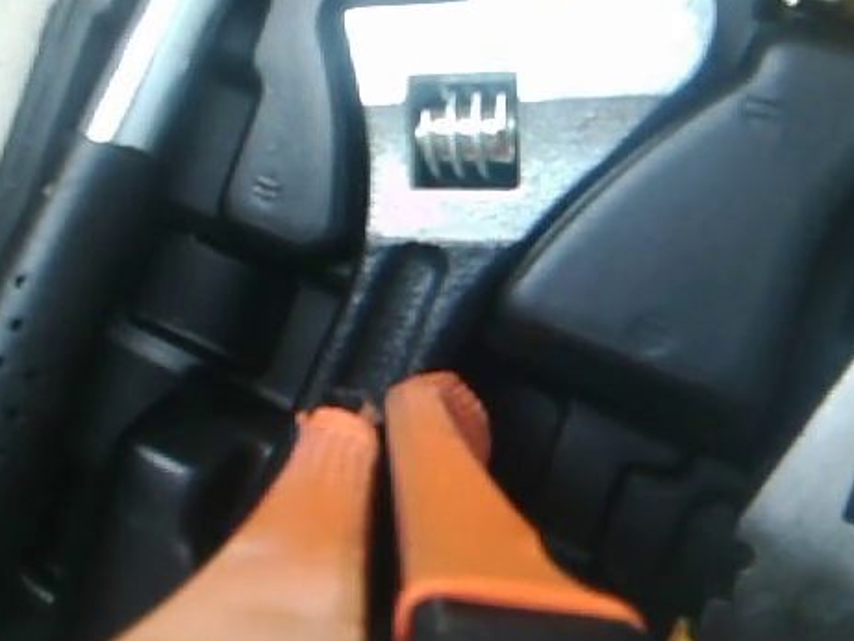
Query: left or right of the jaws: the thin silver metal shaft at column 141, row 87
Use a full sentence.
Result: Aligning the TCP with the thin silver metal shaft at column 141, row 87 requires a shift to the left.
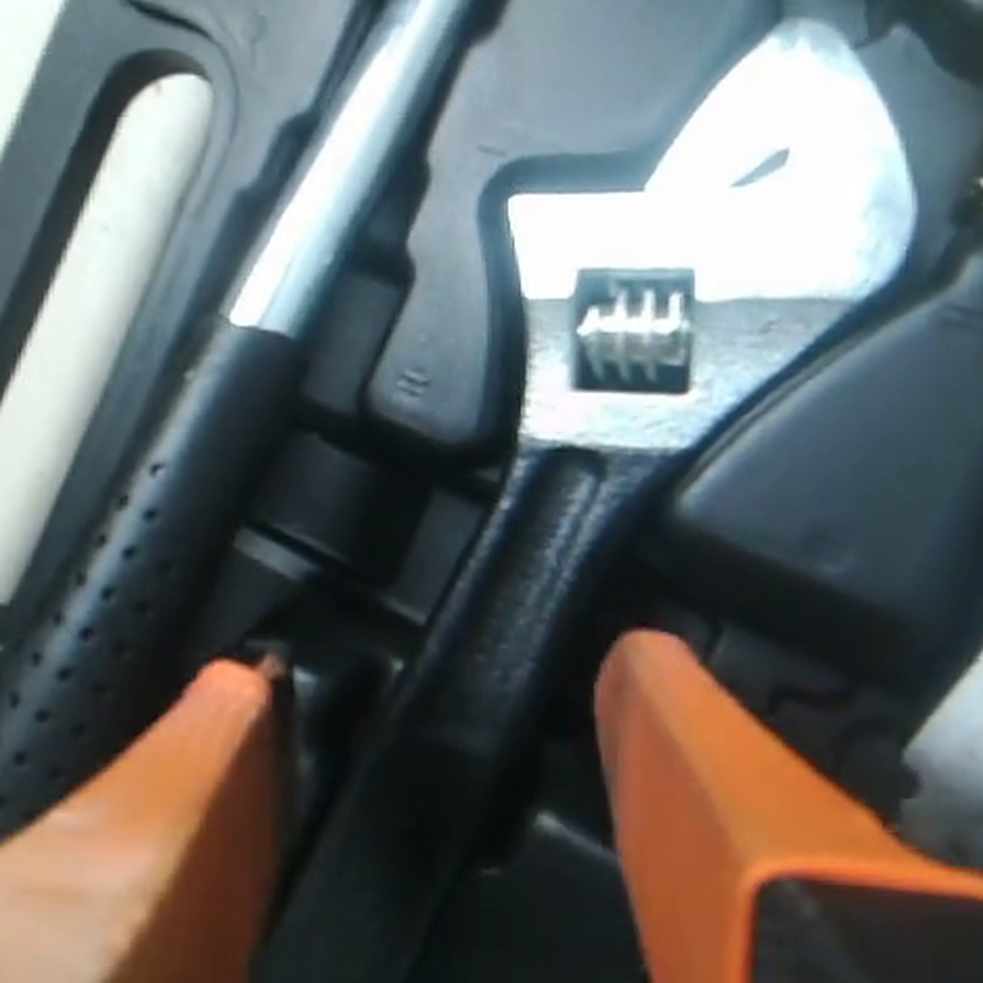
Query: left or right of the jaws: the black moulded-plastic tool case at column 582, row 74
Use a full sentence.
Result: Aligning the TCP with the black moulded-plastic tool case at column 582, row 74 requires a shift to the right.
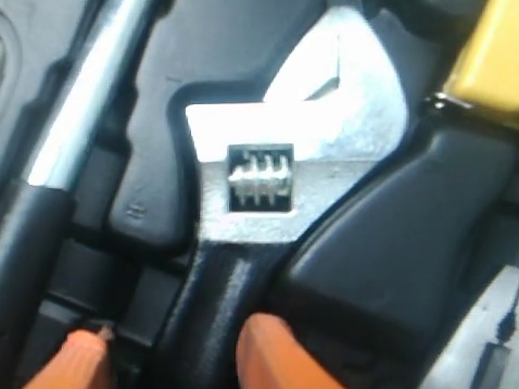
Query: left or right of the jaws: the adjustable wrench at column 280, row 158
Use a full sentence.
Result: Aligning the TCP with the adjustable wrench at column 280, row 158 requires a shift to the right.
